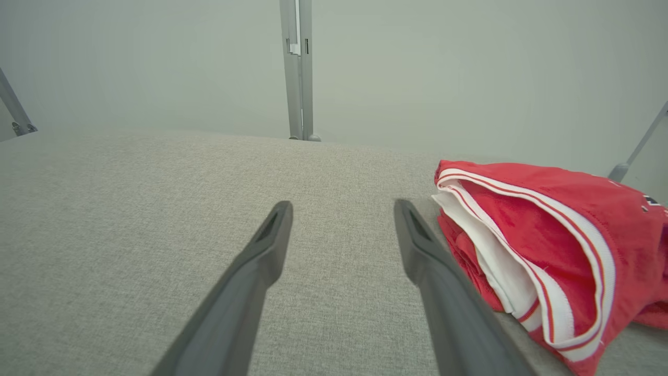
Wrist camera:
Looking through the camera, the surface at (273, 184) is about 12.7 inches away.
In the real scene, the surface at (473, 195) and the surface at (563, 38) are separated by 26.2 inches, point to point.
The surface at (114, 155) is at a depth of 15.1 inches.
The z-distance from the camera to the surface at (473, 195) is 9.4 inches.
Looking at the surface at (178, 275) and the surface at (98, 98), the camera sits closer to the surface at (178, 275).
The straight-line distance between the surface at (273, 184) and the surface at (178, 275) is 5.7 inches.
In the depth comparison of the surface at (202, 102) and the surface at (563, 38), the closer one is the surface at (563, 38).
